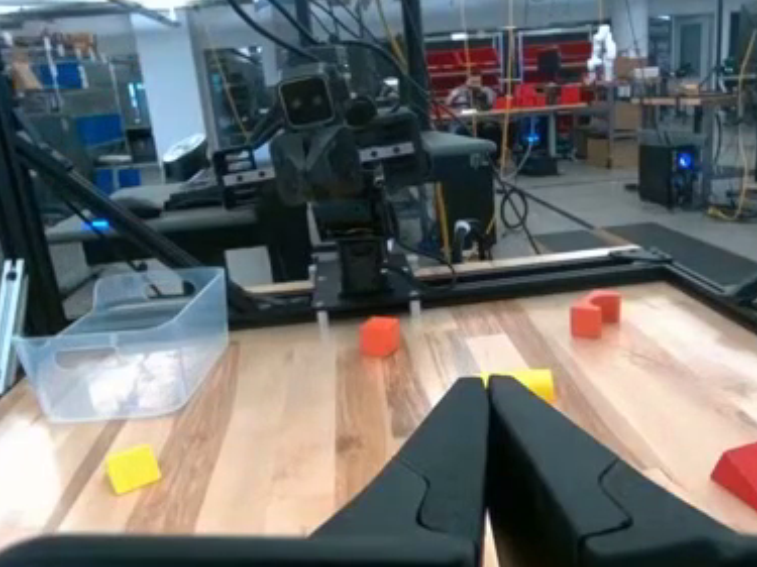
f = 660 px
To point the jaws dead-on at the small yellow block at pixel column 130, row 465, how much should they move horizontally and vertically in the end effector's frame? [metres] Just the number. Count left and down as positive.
[0.220, 0.221]

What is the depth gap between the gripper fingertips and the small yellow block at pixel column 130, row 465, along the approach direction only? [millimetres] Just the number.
296

